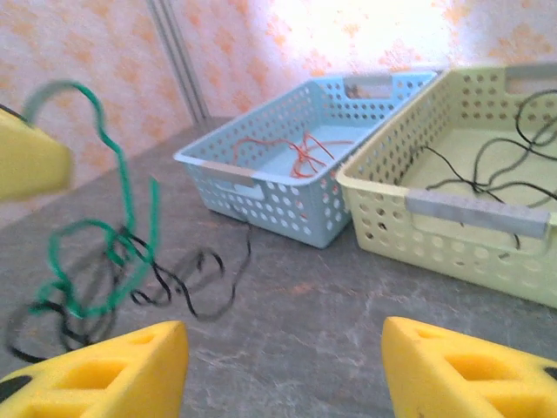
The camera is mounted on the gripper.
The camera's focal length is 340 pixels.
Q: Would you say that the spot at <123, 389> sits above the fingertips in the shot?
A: no
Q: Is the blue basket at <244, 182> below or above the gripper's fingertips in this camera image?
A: above
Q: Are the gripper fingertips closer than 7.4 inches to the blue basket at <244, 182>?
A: no
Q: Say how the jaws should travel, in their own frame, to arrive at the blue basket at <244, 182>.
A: left: 1.4 inches / down: 1.9 inches / forward: 9.0 inches
